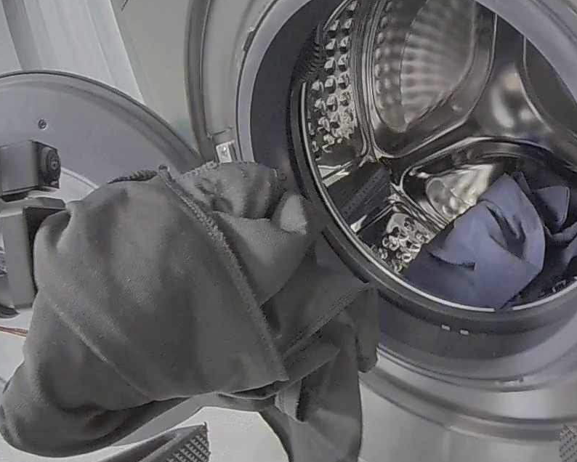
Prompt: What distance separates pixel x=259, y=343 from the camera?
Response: 17.2 cm

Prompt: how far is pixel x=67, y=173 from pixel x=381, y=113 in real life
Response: 45.3 cm

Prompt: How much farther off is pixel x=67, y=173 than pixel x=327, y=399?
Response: 12.6 cm

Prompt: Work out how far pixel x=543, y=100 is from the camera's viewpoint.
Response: 36.0 cm

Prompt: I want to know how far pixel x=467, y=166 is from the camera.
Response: 50.4 cm

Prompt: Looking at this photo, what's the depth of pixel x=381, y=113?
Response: 58.6 cm

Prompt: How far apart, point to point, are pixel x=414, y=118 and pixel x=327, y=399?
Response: 44.6 cm

